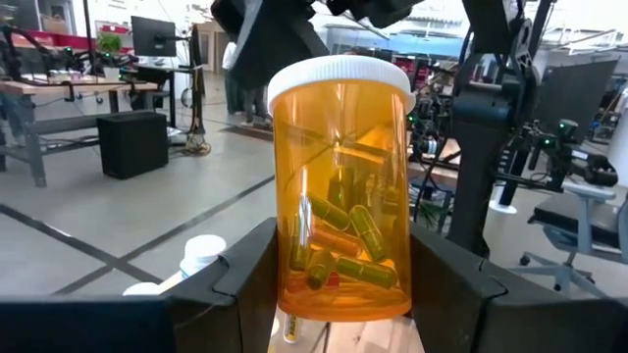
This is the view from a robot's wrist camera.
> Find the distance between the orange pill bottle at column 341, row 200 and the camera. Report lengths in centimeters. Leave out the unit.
8.8
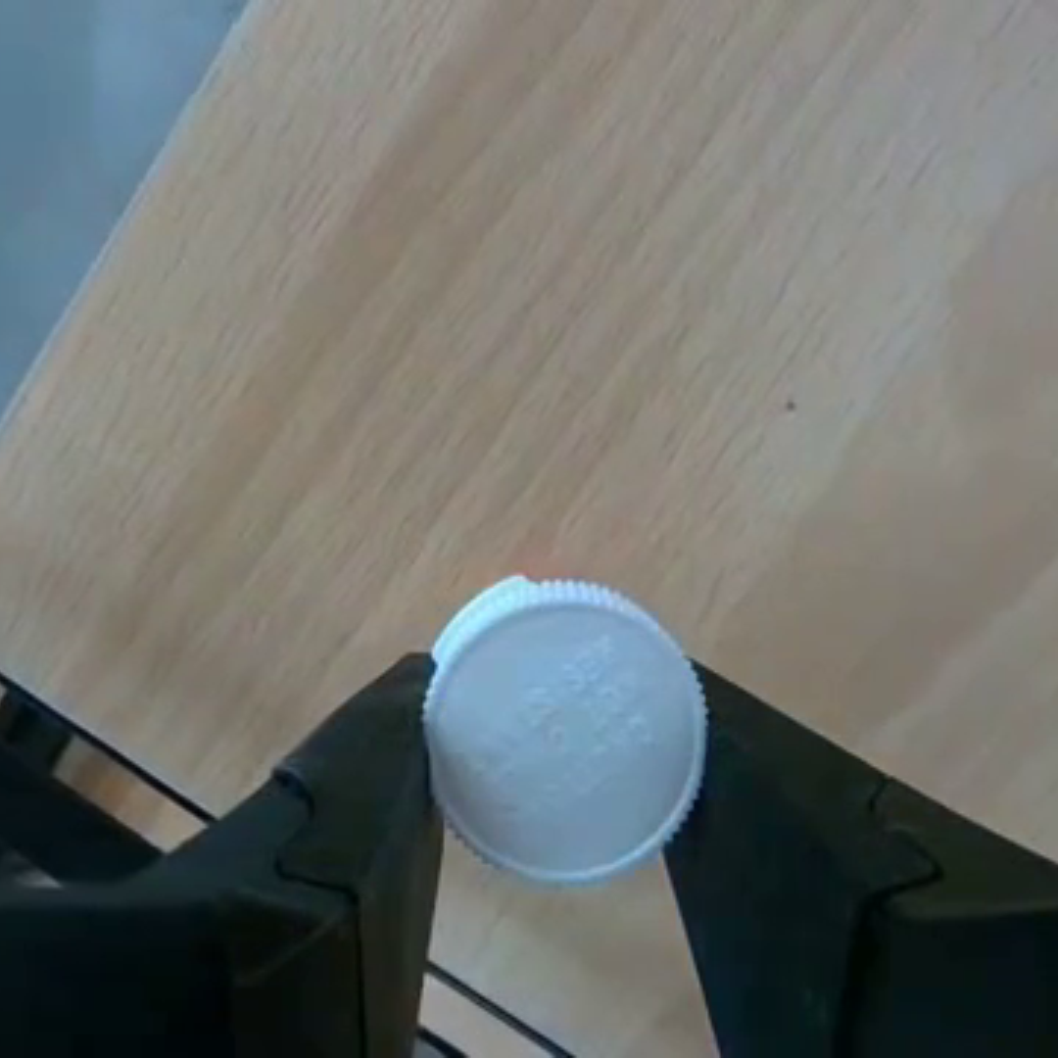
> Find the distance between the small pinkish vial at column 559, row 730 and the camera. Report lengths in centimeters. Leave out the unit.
8.7
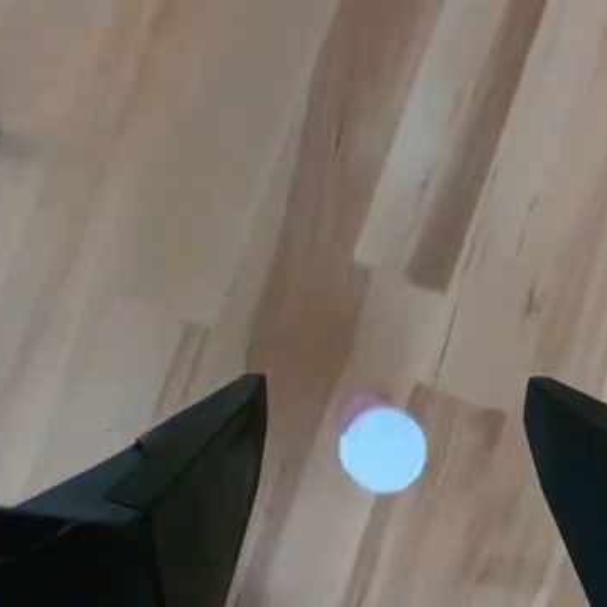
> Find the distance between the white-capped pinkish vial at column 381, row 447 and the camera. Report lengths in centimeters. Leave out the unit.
17.5
